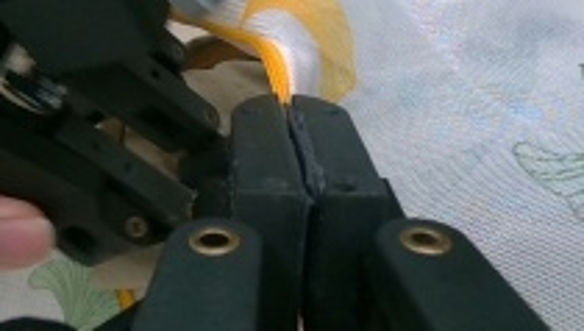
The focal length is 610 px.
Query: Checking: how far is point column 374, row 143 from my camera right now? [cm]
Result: 27.1 cm.
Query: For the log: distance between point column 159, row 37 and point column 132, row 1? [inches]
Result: 0.4 in.
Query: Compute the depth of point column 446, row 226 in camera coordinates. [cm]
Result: 7.9 cm.
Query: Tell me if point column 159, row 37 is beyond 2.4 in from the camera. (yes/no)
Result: Yes.
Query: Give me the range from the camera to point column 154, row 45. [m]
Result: 0.112 m.
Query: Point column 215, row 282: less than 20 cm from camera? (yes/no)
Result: Yes.
